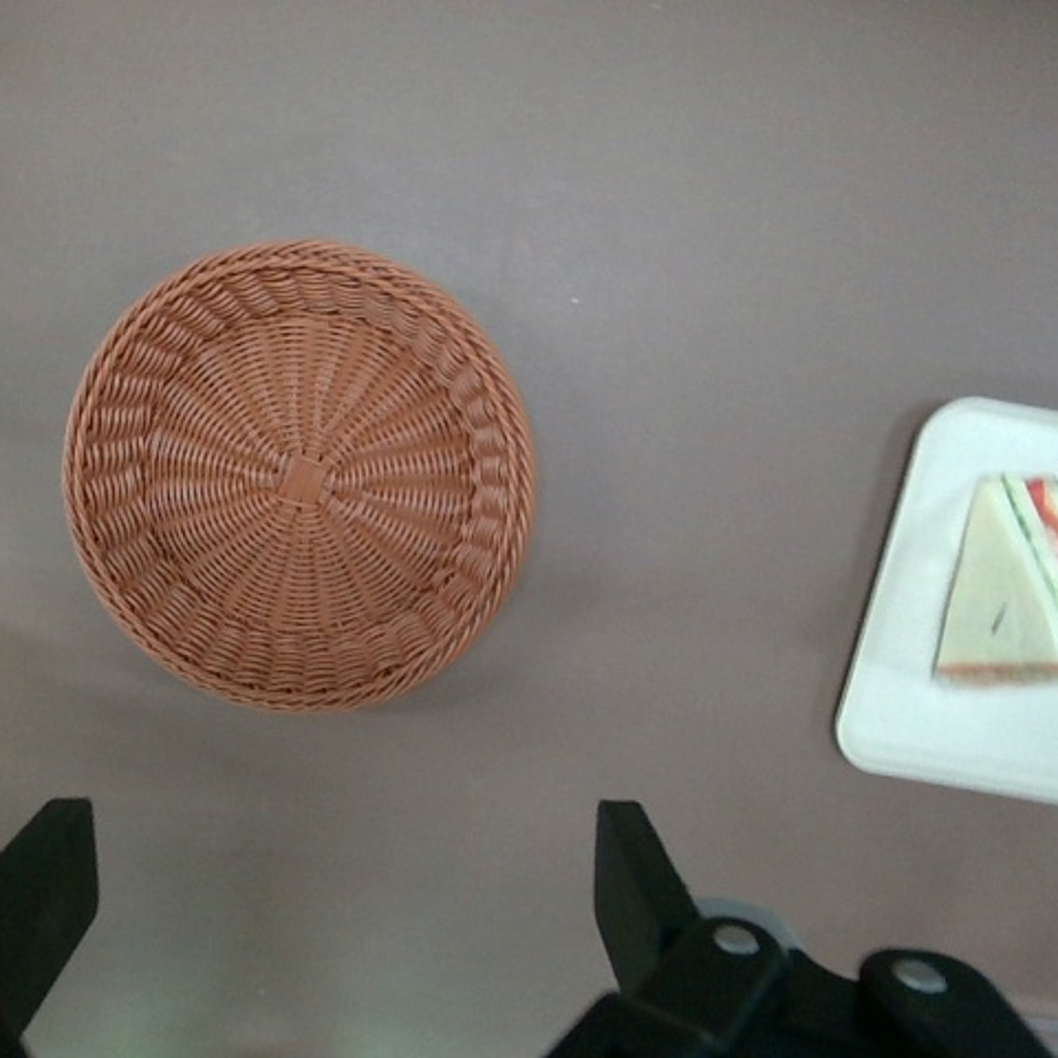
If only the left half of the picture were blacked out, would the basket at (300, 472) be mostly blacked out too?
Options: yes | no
yes
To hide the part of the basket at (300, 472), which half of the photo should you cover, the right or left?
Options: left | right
left
